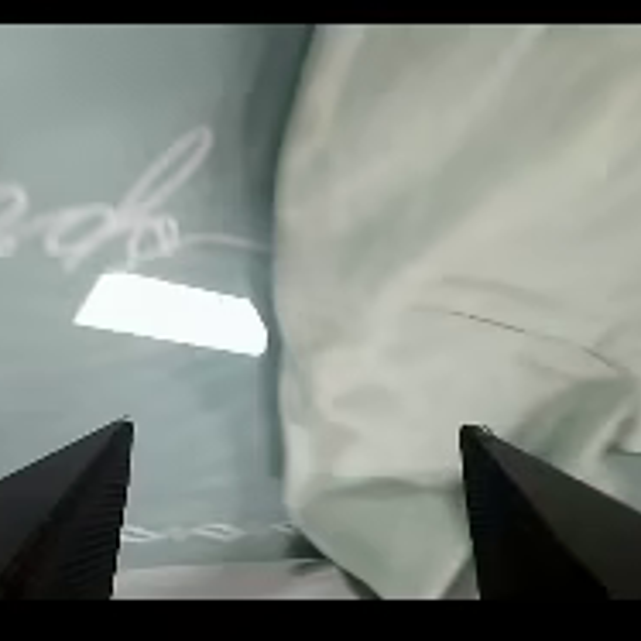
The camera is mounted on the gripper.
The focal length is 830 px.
point (567, 190) range from camera ... 26.5cm
point (608, 245) range from camera ... 29.5cm
point (197, 502) range from camera ... 28.4cm
point (190, 560) range from camera ... 30.6cm
point (327, 77) range from camera ... 19.9cm
